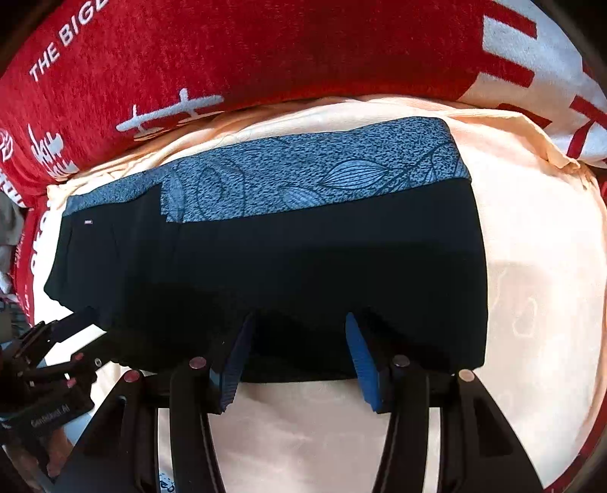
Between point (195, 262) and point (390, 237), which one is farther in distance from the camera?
point (195, 262)

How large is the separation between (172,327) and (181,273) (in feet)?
0.147

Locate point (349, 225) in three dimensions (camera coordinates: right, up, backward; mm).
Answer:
(32, 20, -143)

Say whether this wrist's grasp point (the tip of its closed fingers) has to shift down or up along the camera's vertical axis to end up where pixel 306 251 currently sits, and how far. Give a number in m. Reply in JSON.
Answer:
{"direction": "up", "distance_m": 0.041}

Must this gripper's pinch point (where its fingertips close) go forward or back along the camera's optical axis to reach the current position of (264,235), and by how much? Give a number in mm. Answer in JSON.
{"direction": "forward", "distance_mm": 28}

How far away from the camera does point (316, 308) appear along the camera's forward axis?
0.138 m

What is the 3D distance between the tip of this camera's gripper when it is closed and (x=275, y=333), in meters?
0.025

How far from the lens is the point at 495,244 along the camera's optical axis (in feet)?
0.430

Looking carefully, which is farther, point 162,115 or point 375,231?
point 162,115

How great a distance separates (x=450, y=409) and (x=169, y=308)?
196 mm

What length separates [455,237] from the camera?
0.404ft

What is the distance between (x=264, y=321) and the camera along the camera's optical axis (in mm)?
145

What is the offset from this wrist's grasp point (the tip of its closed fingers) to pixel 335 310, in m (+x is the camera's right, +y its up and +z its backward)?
(0.021, 0.005, -0.006)

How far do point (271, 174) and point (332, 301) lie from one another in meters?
0.097

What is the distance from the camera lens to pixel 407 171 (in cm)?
13.4

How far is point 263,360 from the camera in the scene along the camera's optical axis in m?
0.143

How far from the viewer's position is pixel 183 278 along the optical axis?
0.554 ft

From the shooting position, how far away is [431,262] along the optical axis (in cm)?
12.5

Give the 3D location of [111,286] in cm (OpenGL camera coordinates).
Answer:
(-20.9, -3.2, -19.8)

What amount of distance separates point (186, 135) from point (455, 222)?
267mm

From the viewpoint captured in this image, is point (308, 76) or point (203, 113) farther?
point (203, 113)

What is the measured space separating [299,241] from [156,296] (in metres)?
0.133

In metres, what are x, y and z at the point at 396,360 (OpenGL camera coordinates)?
(0.036, -0.038, -0.075)

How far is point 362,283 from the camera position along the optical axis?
134 millimetres

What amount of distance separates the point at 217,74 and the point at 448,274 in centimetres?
22.6
